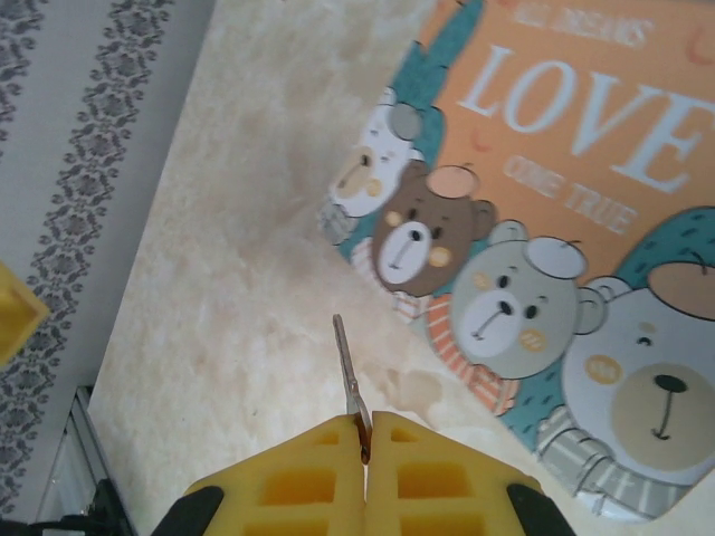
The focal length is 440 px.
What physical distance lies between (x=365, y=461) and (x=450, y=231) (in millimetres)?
106

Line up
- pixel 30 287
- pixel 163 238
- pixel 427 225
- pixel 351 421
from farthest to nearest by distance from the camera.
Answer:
pixel 30 287 → pixel 163 238 → pixel 427 225 → pixel 351 421

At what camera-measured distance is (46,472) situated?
26.85 inches

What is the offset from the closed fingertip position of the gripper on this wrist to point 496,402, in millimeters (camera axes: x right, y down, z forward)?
(43, 5, 44)

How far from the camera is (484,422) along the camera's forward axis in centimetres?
21.4

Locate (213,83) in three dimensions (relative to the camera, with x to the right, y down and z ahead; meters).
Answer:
(-0.181, -0.239, 0.549)

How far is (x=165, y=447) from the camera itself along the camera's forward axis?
1.436 feet

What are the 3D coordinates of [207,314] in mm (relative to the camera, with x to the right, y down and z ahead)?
(-149, 41, 434)

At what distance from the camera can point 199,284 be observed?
460 mm

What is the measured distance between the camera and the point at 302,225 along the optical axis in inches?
13.89

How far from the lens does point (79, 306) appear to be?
2.150ft

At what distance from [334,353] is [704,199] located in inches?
8.87

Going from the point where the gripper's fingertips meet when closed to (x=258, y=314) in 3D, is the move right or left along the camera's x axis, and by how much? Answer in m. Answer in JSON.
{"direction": "left", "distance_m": 0.084}

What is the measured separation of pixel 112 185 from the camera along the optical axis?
64.4 centimetres

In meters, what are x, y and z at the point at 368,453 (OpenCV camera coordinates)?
(0.002, 0.031, 0.075)

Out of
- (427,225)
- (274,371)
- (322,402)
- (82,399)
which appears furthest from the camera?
(82,399)

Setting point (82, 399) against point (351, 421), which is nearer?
point (351, 421)

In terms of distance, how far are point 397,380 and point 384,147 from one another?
0.133 m

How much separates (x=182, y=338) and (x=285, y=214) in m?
0.193

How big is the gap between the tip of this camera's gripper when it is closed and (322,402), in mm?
210

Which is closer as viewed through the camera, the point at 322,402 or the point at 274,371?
the point at 322,402

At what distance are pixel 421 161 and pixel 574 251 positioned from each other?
74mm

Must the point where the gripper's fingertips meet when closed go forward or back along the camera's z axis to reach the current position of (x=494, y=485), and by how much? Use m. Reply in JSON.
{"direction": "back", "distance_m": 0.030}

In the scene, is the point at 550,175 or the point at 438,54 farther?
the point at 438,54

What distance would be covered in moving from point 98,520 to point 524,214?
57.0cm

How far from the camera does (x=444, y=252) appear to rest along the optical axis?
16.3 cm

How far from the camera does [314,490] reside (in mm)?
72
